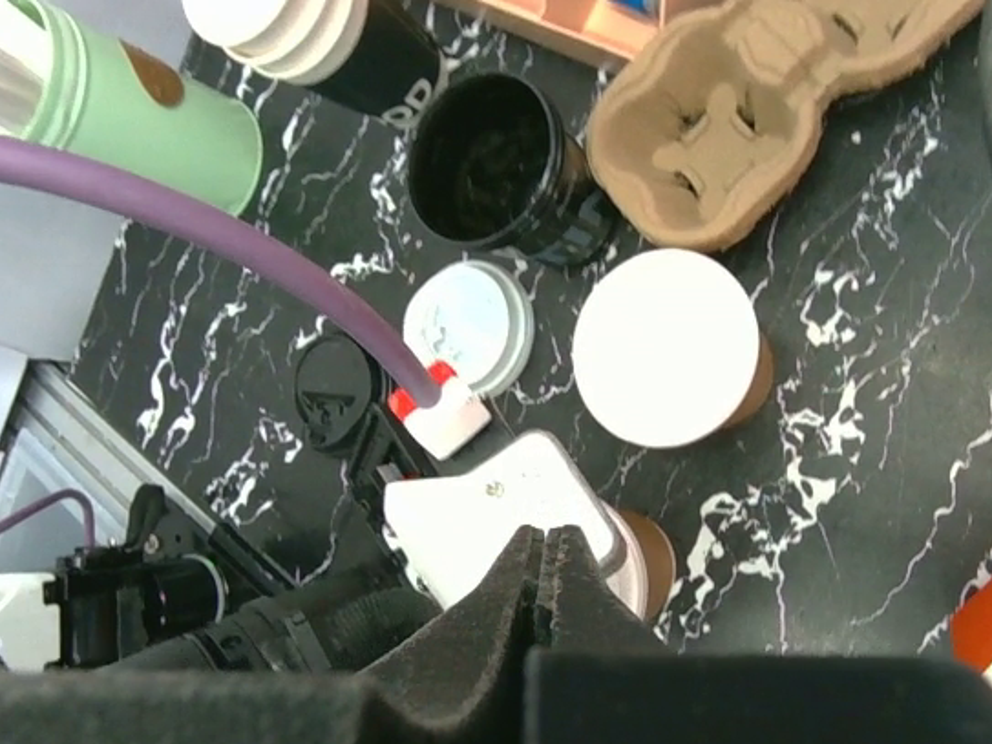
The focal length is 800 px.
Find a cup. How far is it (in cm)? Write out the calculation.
Location: (538, 223)
Edge pixels: (443, 93), (551, 264)
Size in pixels = √((551 − 443)² + (264 − 93)²) = 202 px
Physical size ≈ 10.3 cm
Distance from the camera = focal length × physical size ÷ size in pixels = 800 × 10.3 ÷ 202 = 40.8 cm
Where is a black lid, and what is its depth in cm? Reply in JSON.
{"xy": [340, 379], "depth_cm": 53.0}
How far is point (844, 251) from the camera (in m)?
0.413
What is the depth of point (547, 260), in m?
0.448
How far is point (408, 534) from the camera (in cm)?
20.6
